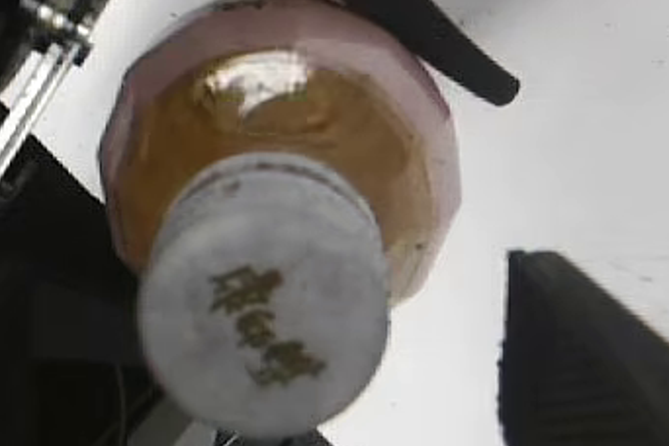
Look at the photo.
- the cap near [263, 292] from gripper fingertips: 1.2cm
